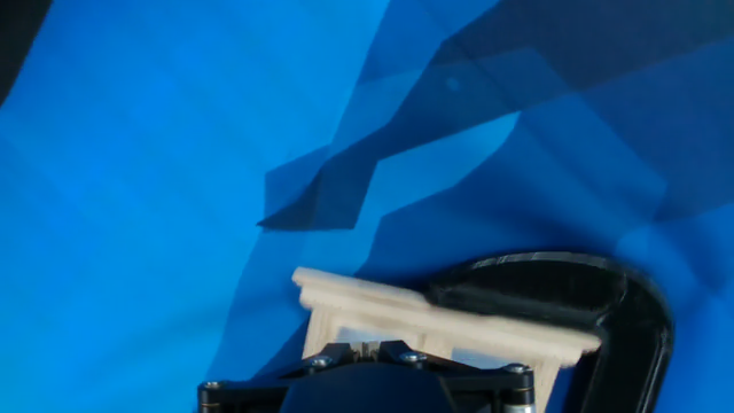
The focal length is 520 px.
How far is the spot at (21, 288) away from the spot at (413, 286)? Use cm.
About 22.9 cm.

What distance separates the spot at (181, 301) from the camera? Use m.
About 0.300 m.

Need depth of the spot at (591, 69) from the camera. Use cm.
About 26.6 cm.

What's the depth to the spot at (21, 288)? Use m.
About 0.303 m.

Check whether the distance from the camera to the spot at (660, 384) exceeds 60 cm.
Nope.

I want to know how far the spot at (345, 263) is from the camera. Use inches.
About 11.5 in.

